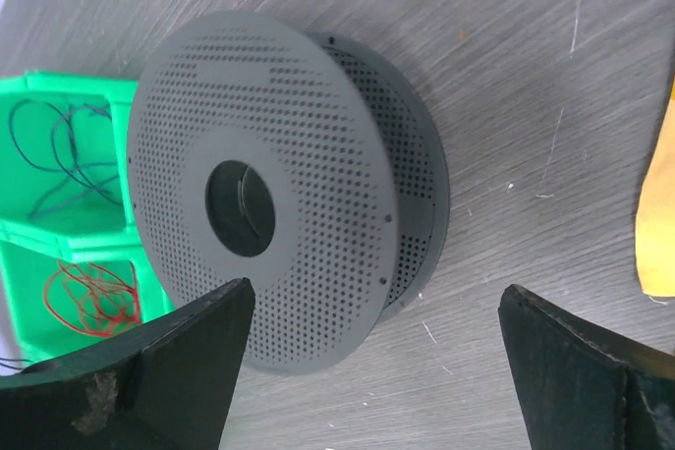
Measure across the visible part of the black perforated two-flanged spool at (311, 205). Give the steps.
Actual size ≈ 20.4 cm
Edges: (128, 153), (442, 243)
Size in pixels = √((442 − 128)² + (243 − 153)²) = 327 px
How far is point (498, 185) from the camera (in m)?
0.226
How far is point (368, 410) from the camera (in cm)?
31.2
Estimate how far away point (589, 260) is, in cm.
21.3
